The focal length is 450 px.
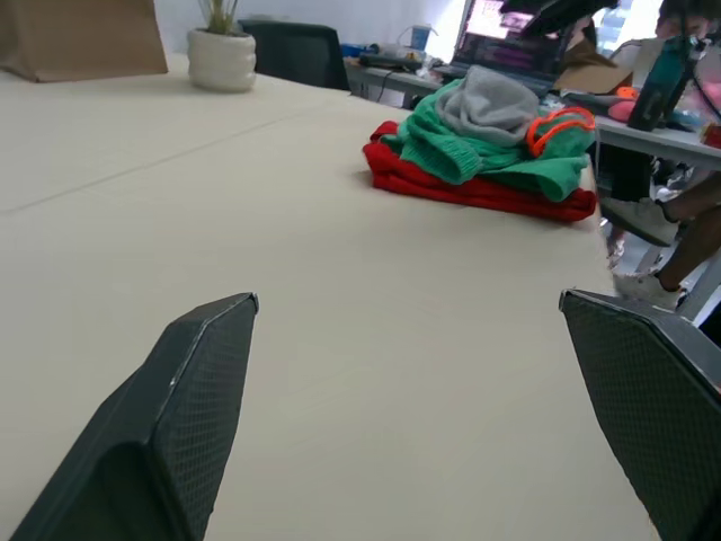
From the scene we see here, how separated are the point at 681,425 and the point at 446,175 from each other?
0.375 m

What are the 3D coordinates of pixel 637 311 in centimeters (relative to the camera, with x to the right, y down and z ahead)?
(4.8, 0.7, 7.6)

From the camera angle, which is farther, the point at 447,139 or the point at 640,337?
the point at 447,139

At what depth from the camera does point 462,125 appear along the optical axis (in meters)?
0.461

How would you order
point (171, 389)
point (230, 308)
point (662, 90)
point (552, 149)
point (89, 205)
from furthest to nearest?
point (662, 90), point (552, 149), point (89, 205), point (230, 308), point (171, 389)

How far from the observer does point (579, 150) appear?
0.442m

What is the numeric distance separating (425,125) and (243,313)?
399 millimetres

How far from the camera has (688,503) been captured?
6.3cm

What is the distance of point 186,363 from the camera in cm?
6.5

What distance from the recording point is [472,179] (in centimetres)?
43.3

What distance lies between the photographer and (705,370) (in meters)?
0.062

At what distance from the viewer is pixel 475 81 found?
0.482 metres

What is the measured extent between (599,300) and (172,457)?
8.1cm

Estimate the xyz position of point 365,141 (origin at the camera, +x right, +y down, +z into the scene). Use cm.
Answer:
(0.8, -17.3, 59.2)

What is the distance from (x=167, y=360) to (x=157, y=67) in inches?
30.41

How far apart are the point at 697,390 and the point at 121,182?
0.393 metres

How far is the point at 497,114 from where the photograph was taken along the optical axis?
470mm

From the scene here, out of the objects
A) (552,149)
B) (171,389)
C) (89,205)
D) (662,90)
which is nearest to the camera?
(171,389)

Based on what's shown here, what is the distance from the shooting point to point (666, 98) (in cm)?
114.1

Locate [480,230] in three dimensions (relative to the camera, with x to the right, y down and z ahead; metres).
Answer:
(0.106, -0.036, 0.390)

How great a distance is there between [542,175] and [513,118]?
9.8 centimetres

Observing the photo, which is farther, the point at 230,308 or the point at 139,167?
the point at 139,167

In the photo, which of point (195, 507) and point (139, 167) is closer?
point (195, 507)
